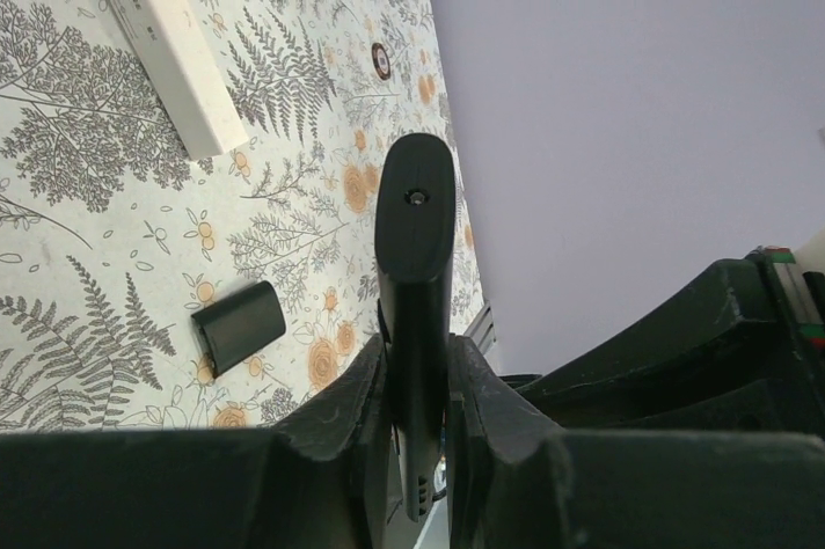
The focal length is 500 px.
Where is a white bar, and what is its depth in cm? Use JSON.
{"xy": [175, 64], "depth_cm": 25.6}
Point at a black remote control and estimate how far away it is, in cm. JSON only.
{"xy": [414, 243], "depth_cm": 8.7}
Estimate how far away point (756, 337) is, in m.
0.136
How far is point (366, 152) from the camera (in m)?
0.502
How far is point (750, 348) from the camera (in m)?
0.139
